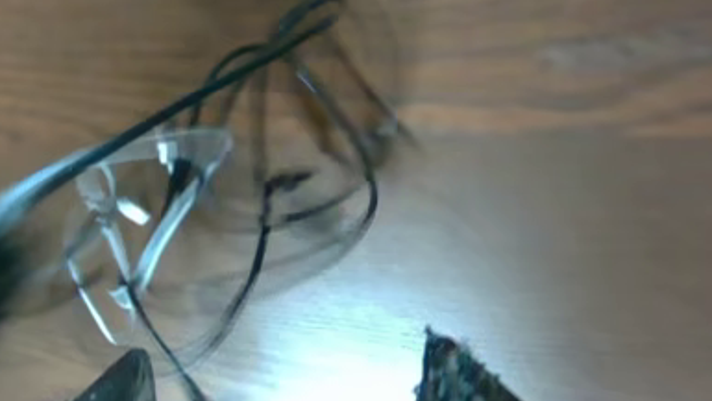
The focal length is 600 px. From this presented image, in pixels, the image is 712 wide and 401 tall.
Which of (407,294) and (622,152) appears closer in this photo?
(622,152)

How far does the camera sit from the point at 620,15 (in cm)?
33.8

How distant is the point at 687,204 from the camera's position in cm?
34.0

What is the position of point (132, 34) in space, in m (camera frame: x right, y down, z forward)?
(-0.160, -0.119, 0.409)

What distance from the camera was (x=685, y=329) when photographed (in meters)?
0.35

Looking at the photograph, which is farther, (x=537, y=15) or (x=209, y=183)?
(x=209, y=183)

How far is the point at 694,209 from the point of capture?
0.34 metres

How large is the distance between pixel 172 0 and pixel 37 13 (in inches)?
4.73

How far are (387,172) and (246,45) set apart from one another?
125mm

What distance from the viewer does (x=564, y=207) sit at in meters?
0.35

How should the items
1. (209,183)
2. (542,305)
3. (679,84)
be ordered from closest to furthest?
(679,84), (542,305), (209,183)

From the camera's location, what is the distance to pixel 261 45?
38.7 centimetres

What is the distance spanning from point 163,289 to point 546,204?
26.2 cm

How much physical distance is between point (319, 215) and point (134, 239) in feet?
0.47

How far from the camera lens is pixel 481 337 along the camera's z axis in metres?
0.37

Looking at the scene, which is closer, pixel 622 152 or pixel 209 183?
pixel 622 152

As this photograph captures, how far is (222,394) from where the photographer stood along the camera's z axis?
0.42 m

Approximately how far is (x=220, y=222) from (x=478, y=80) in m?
0.19

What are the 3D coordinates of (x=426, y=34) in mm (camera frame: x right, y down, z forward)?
(40, -99, 362)

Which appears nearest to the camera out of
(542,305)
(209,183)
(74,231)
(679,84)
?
(679,84)

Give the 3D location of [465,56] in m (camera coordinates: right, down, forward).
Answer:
(0.062, -0.084, 0.358)

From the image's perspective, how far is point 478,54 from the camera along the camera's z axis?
0.36 meters

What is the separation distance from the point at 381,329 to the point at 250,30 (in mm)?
211
